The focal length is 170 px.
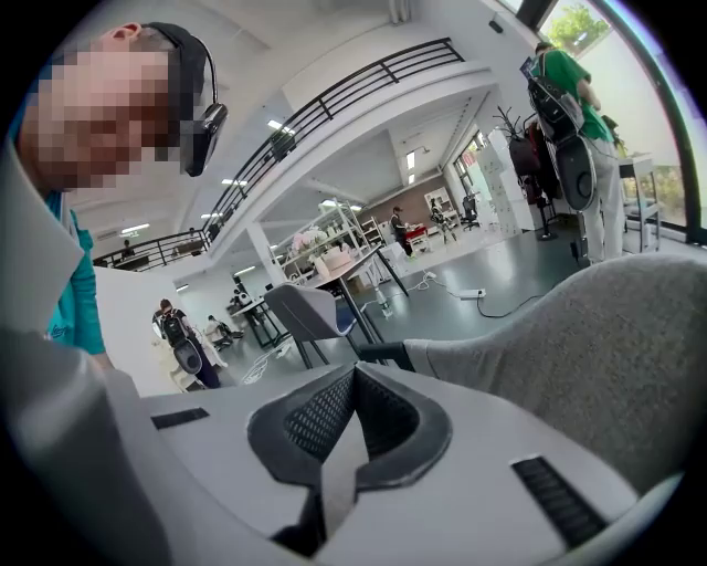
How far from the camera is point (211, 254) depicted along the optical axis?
403.2cm

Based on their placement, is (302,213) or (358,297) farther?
(302,213)

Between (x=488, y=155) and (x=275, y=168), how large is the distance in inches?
153.72

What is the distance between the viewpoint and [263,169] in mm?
3026

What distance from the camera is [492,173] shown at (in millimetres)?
2315

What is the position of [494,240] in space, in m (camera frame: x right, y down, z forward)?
(2.843, -0.838, 2.873)

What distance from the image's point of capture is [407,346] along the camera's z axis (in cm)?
30.4

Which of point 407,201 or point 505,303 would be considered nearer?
point 505,303

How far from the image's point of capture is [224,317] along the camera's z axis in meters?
4.969

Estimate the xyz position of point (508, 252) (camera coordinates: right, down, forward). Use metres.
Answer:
(1.917, -0.356, 1.686)

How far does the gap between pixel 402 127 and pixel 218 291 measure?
732.7 centimetres

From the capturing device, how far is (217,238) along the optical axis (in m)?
3.642

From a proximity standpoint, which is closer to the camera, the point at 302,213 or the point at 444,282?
the point at 444,282

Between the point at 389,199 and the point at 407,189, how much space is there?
756 millimetres

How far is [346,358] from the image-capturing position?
136.9cm

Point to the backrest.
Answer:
(619, 355)

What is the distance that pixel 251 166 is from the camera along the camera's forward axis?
10.078ft

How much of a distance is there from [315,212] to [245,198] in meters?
2.522
